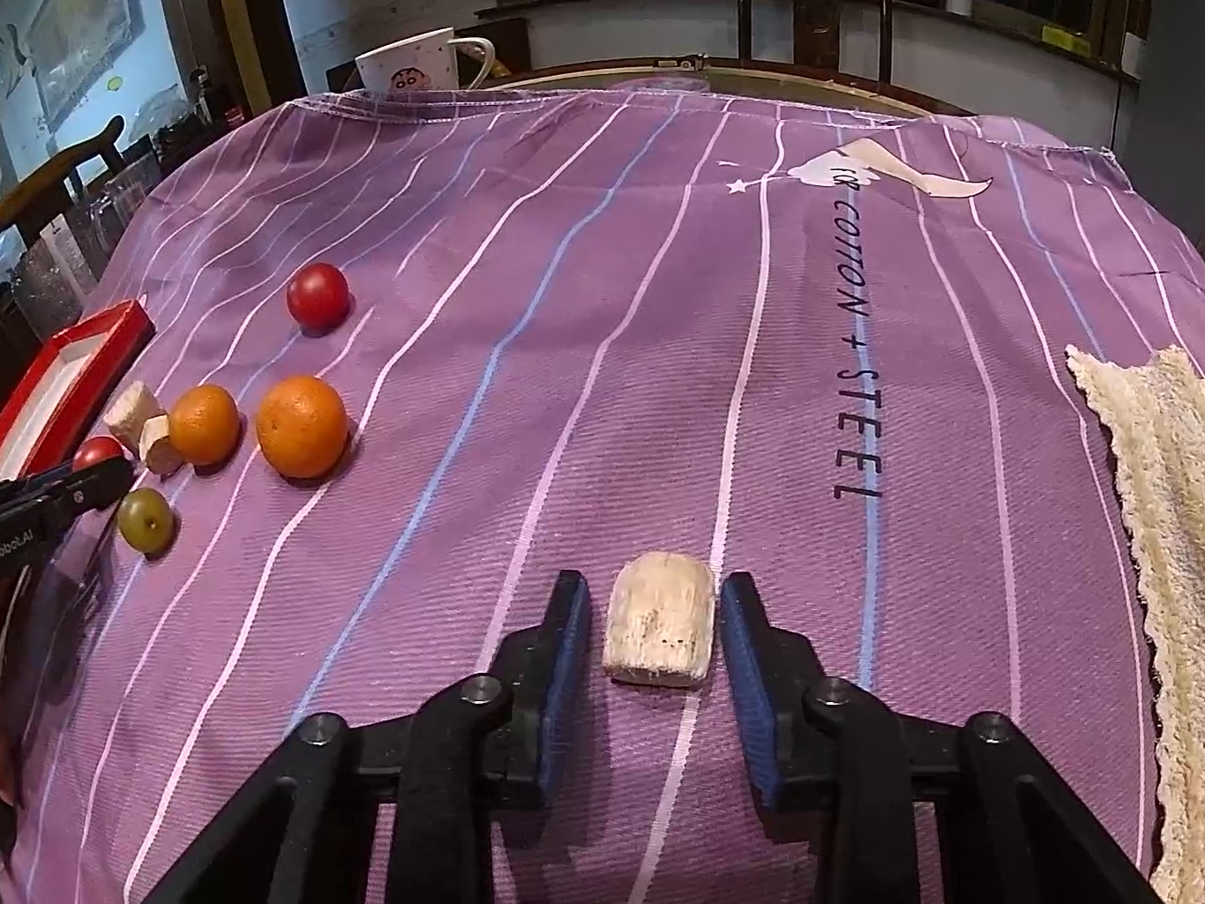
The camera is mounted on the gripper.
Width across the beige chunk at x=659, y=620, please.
2.3 centimetres
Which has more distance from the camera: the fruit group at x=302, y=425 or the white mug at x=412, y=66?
the white mug
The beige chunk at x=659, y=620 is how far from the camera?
10.9 centimetres
